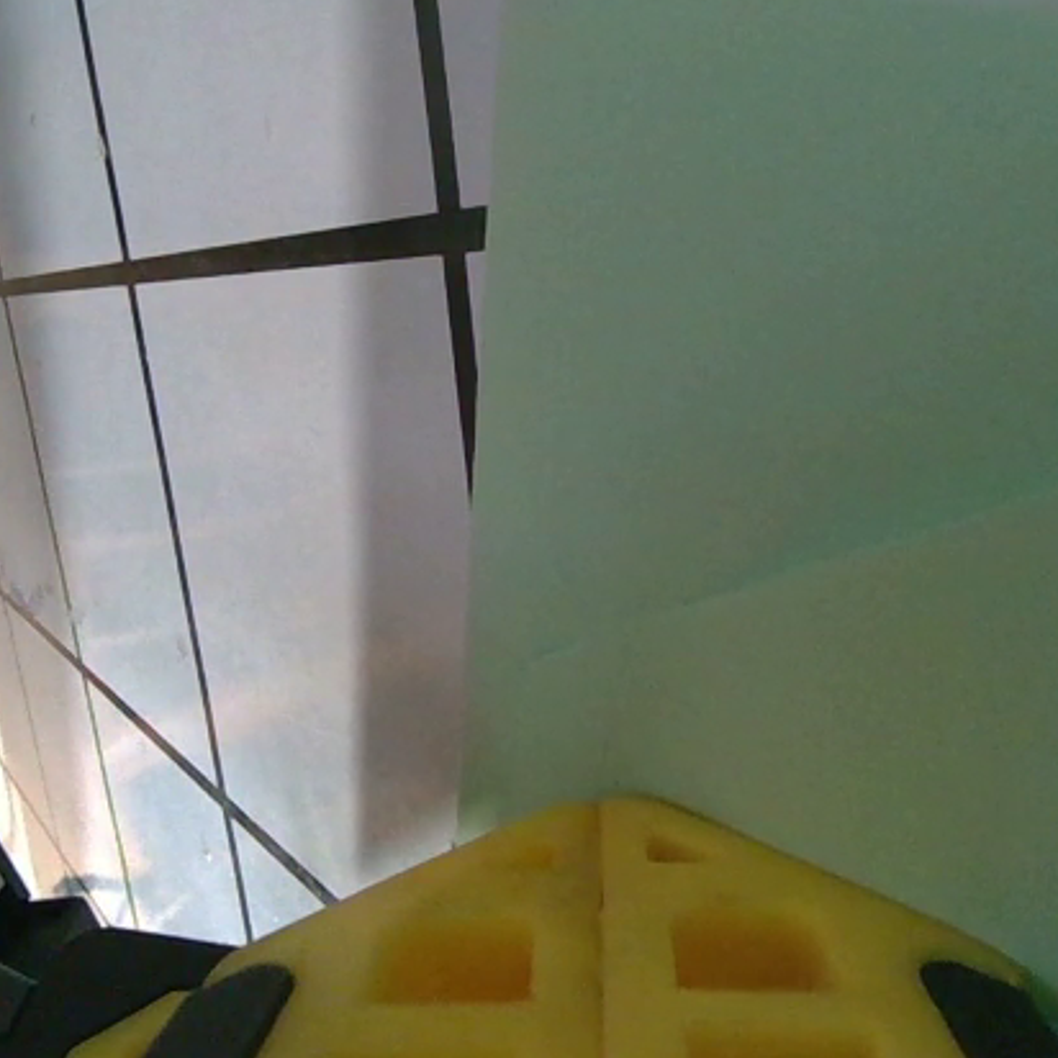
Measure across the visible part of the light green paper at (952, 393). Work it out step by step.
Actual size ≈ 5.7 cm
Edges: (927, 907), (971, 9)
Size in the image = √((971 - 927)² + (907 - 9)²) = 899 px
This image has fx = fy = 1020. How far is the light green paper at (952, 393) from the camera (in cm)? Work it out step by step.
Depth = focal length × actual size / size in the image = 1020 × 5.7 / 899 = 6.5 cm
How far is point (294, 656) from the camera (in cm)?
15.1
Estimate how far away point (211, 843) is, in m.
0.21
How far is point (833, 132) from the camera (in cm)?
6.3
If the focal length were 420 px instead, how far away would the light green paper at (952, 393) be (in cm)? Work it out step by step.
Depth = focal length × actual size / size in the image = 420 × 5.7 / 899 = 2.7 cm
